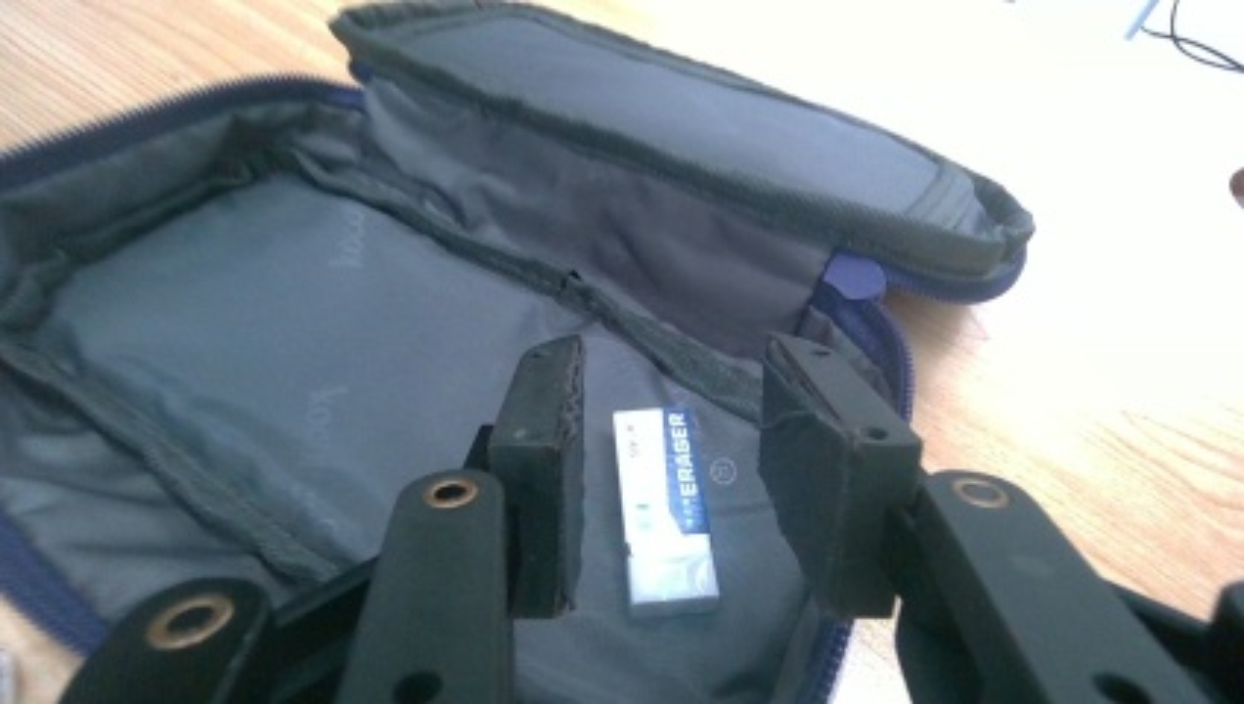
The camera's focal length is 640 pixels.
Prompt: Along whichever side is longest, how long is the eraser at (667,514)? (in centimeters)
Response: 4.4 centimeters.

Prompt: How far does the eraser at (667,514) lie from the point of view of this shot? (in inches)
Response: 5.2 inches.

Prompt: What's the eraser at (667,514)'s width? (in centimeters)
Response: 1.7 centimeters.

